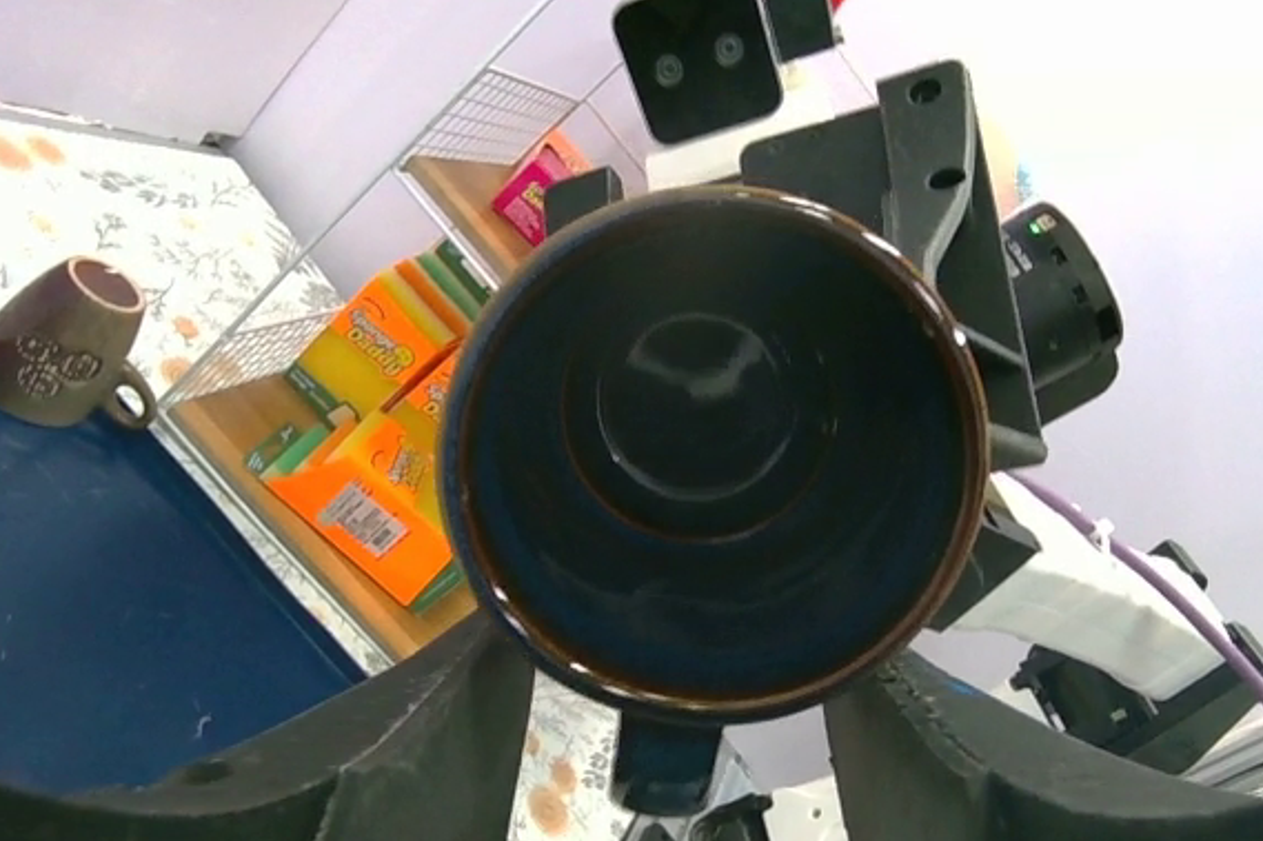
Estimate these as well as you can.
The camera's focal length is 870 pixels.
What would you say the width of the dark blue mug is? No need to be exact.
62 mm
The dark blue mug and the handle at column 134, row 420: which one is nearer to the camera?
the dark blue mug
